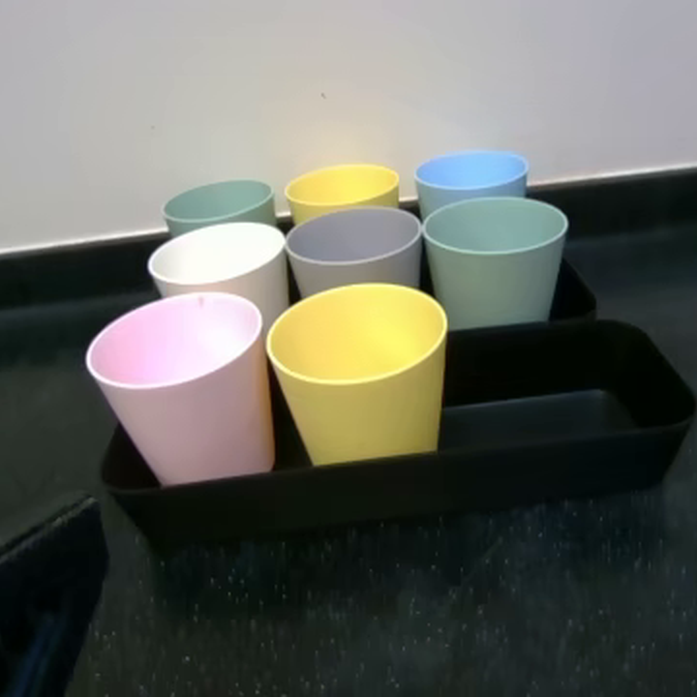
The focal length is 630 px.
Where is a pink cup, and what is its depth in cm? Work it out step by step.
Location: (175, 357)
Edge pixels: (168, 298), (194, 480)
Span in the image = √((194 - 168)² + (480 - 298)²) = 184 px
Real span ≈ 8.7 cm
Distance = focal length · real span / span in the image = 630 · 8.7 / 184 = 29.8 cm
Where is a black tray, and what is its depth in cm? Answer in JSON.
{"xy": [570, 405], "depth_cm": 34.4}
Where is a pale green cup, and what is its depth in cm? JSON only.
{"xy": [492, 235], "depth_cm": 37.6}
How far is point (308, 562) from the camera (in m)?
0.277
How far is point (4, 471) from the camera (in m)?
0.351
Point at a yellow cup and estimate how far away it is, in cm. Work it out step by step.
Location: (359, 337)
Edge pixels: (350, 285), (372, 458)
Span in the image = √((372 - 350)² + (458 - 285)²) = 174 px
Real span ≈ 8.1 cm
Distance = focal length · real span / span in the image = 630 · 8.1 / 174 = 29.3 cm
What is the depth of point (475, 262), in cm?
32.2
